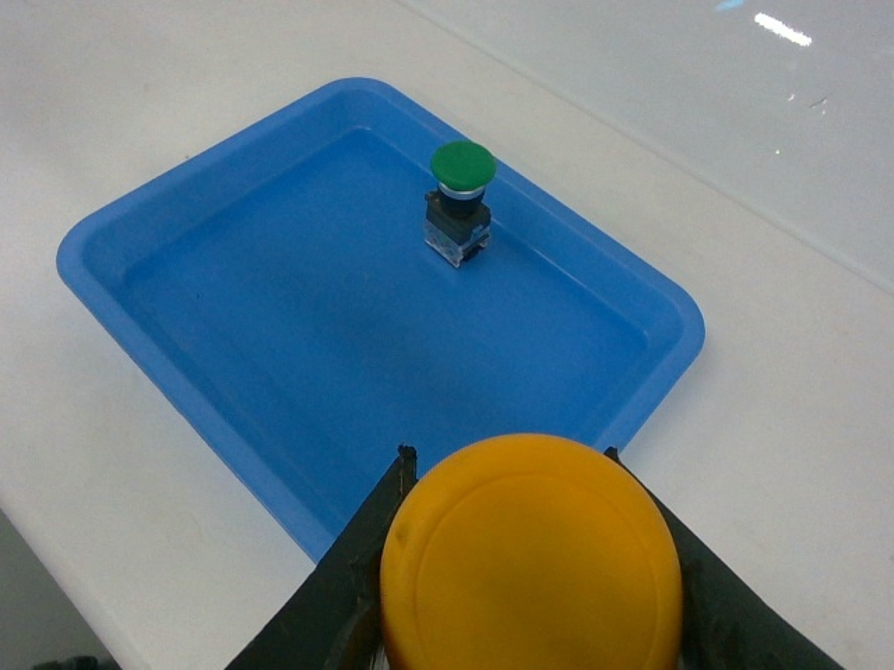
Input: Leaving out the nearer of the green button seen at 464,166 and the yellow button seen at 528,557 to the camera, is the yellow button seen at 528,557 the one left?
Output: No
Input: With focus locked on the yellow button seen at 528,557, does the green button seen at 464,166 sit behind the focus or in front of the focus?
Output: Behind the focus
